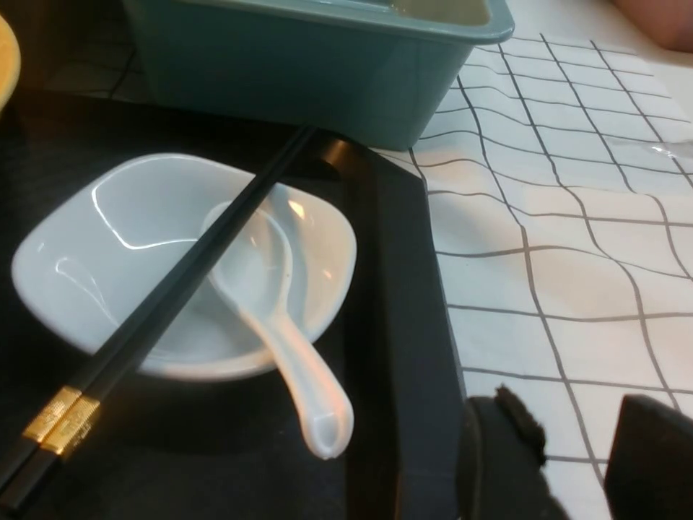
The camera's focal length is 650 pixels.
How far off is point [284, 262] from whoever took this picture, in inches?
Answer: ~11.1 inches.
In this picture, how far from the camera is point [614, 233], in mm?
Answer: ~371 millimetres.
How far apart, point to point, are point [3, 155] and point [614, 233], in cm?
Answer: ~33.6 centimetres.
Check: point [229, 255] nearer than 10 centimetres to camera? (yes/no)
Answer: No.
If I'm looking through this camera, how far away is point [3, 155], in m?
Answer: ~0.347 metres.
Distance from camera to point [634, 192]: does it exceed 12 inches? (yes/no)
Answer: Yes.
